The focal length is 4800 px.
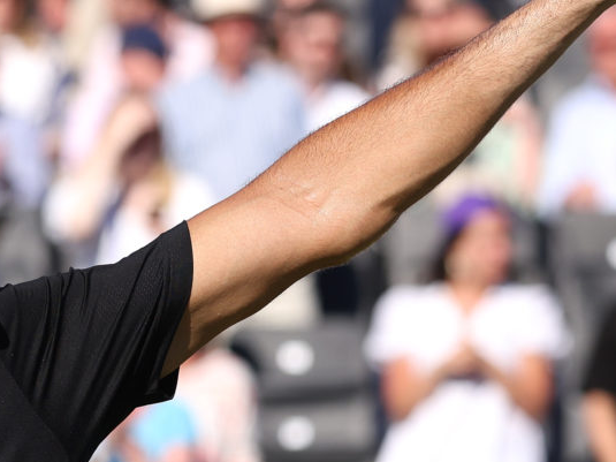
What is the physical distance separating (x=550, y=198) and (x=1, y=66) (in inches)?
106

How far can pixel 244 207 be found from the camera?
6418 millimetres

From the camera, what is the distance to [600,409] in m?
17.6

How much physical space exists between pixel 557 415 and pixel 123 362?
40.3 ft

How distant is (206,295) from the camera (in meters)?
6.39

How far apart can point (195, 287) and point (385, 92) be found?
0.36 meters

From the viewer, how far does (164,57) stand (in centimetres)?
2096

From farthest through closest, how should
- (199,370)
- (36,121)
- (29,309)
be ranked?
(36,121) > (199,370) > (29,309)

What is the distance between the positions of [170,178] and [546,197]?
6.10 ft

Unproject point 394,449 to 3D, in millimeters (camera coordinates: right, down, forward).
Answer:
(316, 800, 17570)

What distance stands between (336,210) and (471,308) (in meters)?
11.6

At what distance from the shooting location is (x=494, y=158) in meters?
20.4

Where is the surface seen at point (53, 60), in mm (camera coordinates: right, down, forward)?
(-1156, -775, 21813)

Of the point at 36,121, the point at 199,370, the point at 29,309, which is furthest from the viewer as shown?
the point at 36,121

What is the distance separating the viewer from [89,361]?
627 centimetres

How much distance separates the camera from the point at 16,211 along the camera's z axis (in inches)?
764

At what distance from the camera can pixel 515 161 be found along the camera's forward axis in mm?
20445

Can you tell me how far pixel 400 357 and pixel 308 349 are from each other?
0.84m

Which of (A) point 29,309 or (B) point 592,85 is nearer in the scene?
(A) point 29,309

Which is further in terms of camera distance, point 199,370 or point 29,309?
point 199,370

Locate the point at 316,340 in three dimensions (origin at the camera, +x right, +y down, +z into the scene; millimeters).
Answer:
(32, 427, 18767)

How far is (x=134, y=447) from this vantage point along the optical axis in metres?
16.9

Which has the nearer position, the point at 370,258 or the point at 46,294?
the point at 46,294
